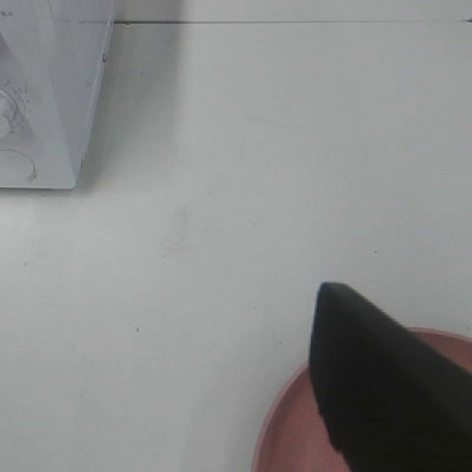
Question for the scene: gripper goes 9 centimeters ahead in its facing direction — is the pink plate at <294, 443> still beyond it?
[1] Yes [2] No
[1]
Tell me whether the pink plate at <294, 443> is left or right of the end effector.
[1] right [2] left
[1]
